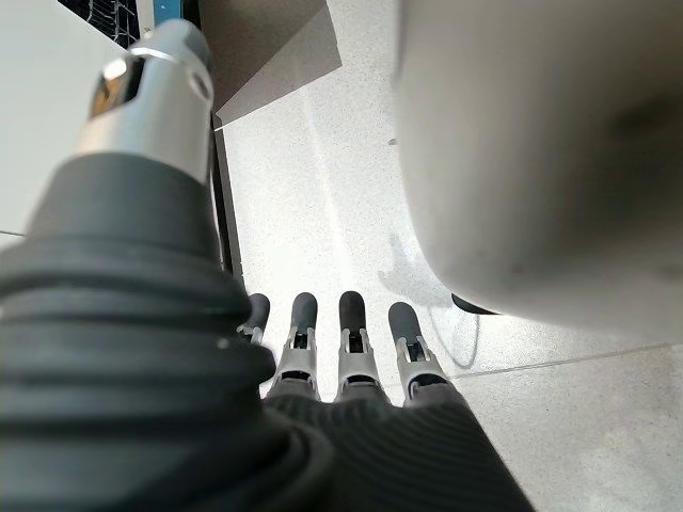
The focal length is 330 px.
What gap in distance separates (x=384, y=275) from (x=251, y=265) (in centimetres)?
26.7

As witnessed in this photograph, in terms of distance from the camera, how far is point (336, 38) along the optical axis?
0.73 metres

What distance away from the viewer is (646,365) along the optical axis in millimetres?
447

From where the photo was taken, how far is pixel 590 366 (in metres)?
0.47

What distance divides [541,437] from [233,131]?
775 mm

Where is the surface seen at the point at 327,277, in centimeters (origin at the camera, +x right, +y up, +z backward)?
(1.8, -7.3, -61.7)

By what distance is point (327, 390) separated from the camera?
0.57m

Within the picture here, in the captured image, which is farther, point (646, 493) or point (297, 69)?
point (297, 69)

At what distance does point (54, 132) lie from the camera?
0.43 meters

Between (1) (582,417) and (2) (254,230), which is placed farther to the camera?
(2) (254,230)

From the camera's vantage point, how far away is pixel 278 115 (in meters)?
0.73

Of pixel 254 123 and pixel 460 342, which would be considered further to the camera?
pixel 254 123

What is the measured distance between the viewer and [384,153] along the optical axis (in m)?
0.63

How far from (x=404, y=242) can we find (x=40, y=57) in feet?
1.93

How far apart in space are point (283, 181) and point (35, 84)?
0.39 m

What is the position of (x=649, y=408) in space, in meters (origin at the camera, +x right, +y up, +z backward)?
(0.428, -0.217, -0.436)

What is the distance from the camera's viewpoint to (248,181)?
718mm

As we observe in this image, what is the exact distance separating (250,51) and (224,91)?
11.2 cm

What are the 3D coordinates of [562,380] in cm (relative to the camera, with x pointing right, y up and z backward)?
(34.1, -19.6, -47.3)

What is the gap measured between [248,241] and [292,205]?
0.393ft

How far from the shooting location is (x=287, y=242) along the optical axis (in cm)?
65.8
